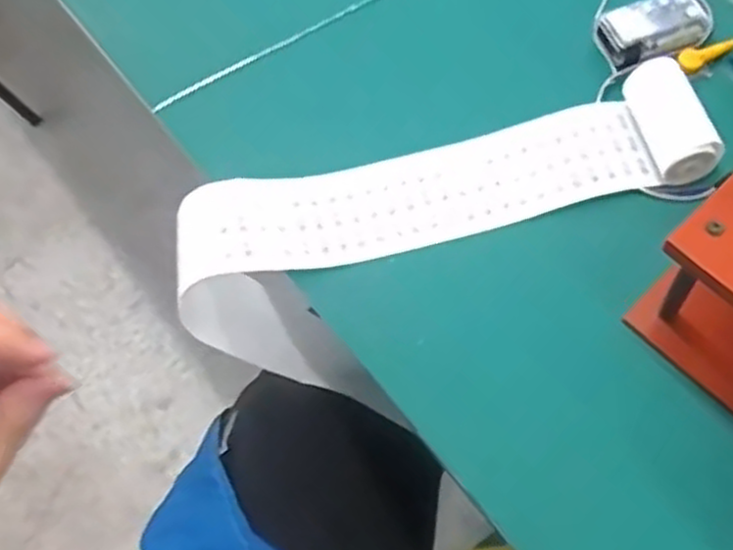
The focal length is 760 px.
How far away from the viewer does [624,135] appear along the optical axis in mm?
459

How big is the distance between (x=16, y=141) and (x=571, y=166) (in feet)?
4.507

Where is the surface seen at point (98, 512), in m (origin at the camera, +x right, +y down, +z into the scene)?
(-0.400, 0.360, 1.173)

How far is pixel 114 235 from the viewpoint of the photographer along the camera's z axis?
139.9cm

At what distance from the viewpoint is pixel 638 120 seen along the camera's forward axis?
1.501 ft

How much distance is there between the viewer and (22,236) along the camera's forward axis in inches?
58.38

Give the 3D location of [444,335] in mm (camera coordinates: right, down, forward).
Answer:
(48, 38, 459)

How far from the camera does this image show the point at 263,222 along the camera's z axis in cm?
45.1

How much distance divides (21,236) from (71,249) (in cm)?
14.6

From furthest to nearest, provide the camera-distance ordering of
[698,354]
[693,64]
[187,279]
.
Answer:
[693,64], [187,279], [698,354]

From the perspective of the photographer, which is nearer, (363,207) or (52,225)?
(363,207)

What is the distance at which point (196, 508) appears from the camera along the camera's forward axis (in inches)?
20.07

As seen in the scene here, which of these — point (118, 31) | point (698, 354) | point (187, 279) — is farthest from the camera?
point (118, 31)

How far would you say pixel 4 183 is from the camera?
160.3cm

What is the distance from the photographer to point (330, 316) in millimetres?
455

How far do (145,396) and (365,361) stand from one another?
879mm

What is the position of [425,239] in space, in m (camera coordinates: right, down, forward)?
(0.036, -0.020, 0.453)

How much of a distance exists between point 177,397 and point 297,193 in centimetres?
86.7

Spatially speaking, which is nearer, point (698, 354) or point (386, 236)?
point (698, 354)

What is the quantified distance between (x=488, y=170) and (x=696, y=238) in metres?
0.168

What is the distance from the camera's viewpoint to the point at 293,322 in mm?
543

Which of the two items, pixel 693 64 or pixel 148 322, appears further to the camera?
pixel 148 322

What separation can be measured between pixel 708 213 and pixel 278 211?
0.242 meters
